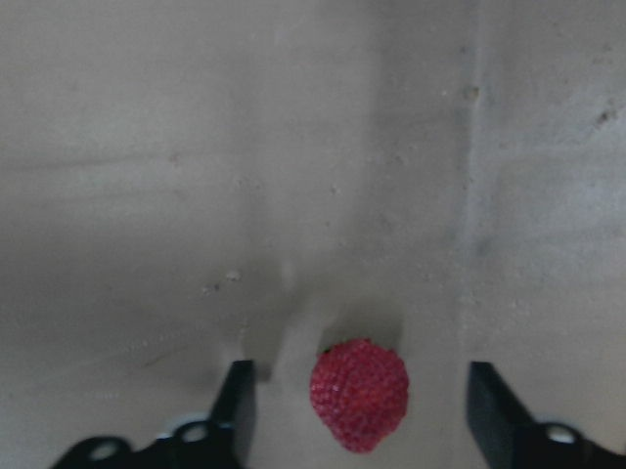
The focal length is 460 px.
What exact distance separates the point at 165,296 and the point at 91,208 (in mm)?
35

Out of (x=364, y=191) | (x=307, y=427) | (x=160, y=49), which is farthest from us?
(x=307, y=427)

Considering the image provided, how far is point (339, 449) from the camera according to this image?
0.175 metres

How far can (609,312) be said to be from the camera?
171 mm

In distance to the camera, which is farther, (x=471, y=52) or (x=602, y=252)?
(x=602, y=252)

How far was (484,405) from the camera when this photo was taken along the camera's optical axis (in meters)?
0.128

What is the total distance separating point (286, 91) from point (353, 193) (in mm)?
37

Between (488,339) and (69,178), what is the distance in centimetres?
14.8

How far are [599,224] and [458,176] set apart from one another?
0.185 feet

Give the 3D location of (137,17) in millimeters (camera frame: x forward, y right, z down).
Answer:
(119, -48, -57)

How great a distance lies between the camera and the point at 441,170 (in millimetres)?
143

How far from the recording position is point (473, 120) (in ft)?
0.457

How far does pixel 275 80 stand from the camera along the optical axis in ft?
0.421

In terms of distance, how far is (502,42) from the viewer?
0.133 metres

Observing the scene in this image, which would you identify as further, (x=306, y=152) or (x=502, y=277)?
(x=502, y=277)

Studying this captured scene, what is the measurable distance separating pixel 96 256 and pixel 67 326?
0.026 metres

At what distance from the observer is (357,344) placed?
0.504 feet

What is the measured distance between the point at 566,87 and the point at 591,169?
29 millimetres

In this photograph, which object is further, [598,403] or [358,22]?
[598,403]

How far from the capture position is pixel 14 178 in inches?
5.04

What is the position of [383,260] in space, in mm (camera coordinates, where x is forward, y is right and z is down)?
(151, 21, 9)

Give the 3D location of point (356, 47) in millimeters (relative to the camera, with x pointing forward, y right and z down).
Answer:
(128, 10, -52)

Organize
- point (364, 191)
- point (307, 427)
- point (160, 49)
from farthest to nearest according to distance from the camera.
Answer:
point (307, 427) → point (364, 191) → point (160, 49)
